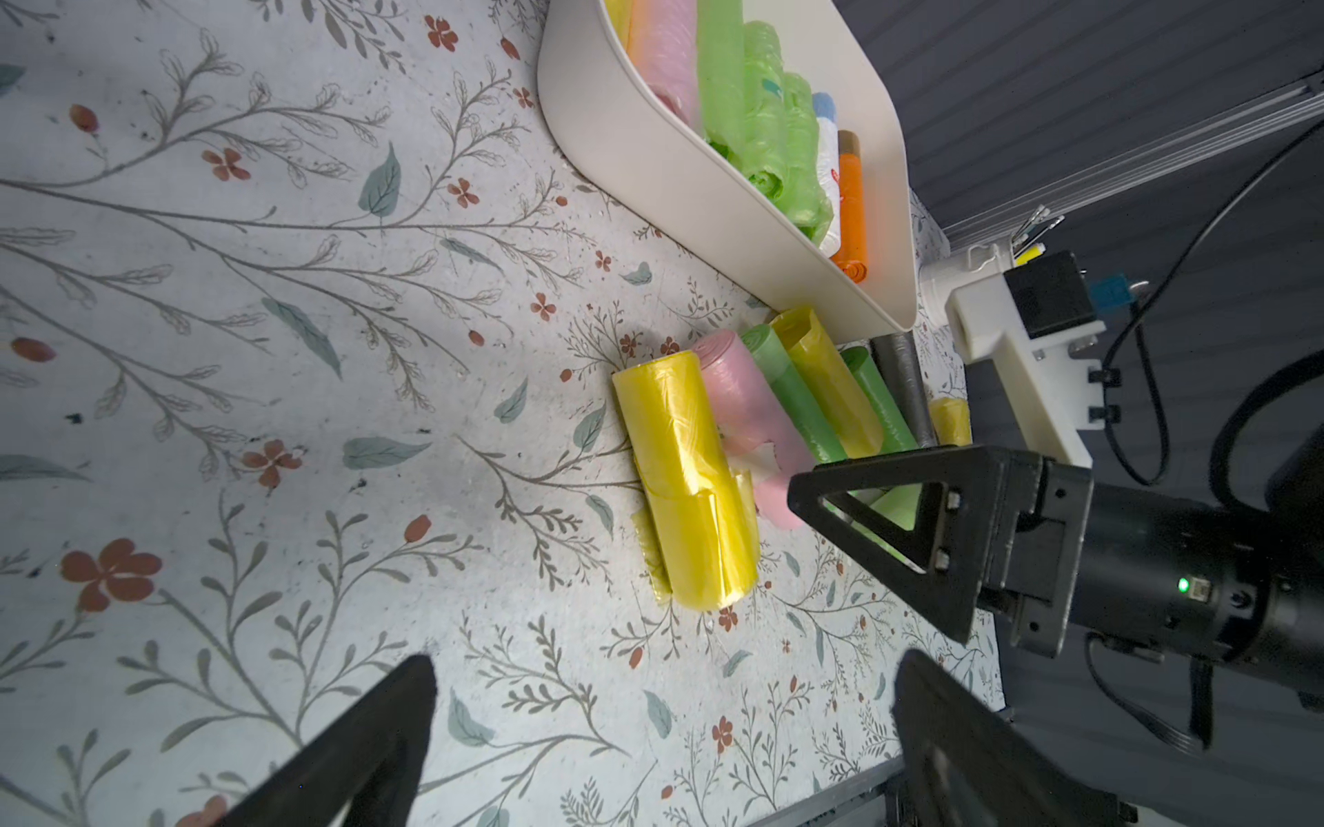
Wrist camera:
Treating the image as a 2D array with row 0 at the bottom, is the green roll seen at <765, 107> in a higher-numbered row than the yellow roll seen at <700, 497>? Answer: Yes.
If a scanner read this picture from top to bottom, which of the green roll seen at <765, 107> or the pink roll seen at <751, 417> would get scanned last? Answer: The pink roll.
